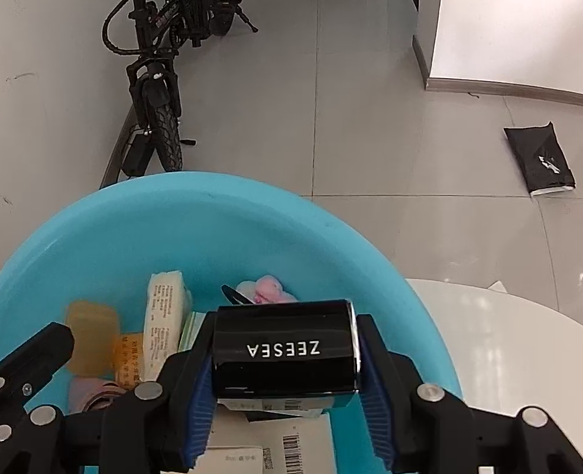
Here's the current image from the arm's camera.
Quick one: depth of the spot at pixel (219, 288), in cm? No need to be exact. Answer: 23 centimeters or so.
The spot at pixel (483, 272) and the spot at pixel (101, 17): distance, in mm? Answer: My estimate is 1657 millimeters.
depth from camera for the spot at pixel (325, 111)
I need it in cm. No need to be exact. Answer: Maybe 131 centimeters.
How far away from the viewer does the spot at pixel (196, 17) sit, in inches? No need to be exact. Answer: Maybe 49 inches.
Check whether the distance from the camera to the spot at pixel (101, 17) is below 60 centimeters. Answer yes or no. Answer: no
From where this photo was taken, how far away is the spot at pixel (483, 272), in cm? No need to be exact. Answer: About 96 centimeters from the camera.
